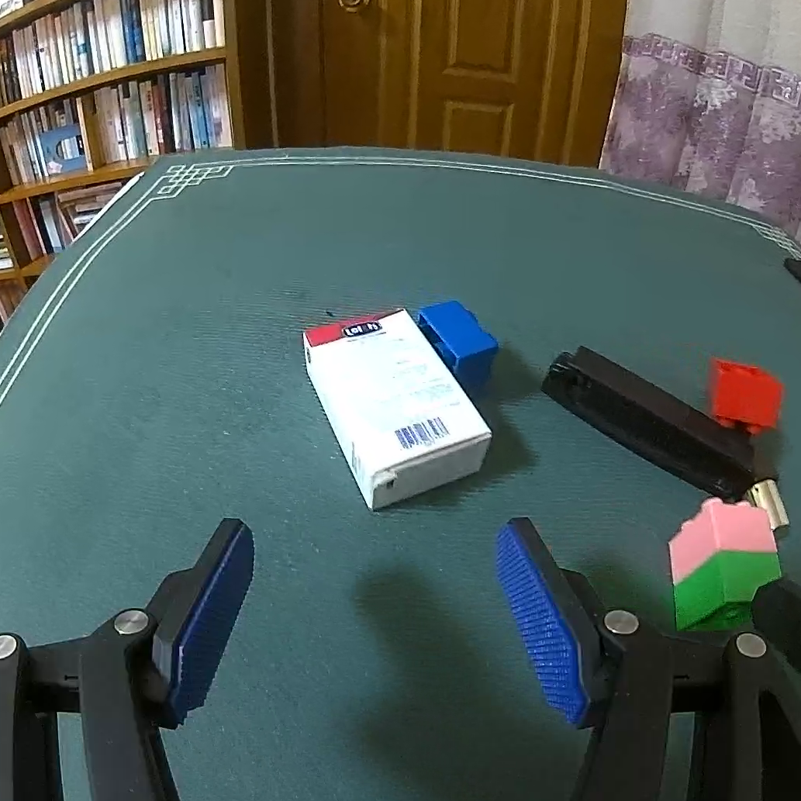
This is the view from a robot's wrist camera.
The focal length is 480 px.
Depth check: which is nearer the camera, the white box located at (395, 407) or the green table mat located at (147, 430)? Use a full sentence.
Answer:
Between the white box located at (395, 407) and the green table mat located at (147, 430), the one more in the foreground is the white box.
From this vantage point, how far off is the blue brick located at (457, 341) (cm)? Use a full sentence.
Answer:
Relative to the camera, the blue brick located at (457, 341) sits at a depth of 18.5 centimetres.
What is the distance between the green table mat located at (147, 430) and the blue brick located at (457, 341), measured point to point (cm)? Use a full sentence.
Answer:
The segment joining the green table mat located at (147, 430) and the blue brick located at (457, 341) has a length of 13.9 centimetres.
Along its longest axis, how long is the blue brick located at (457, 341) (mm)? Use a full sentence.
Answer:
At full length, the blue brick located at (457, 341) measures close to 38 millimetres.
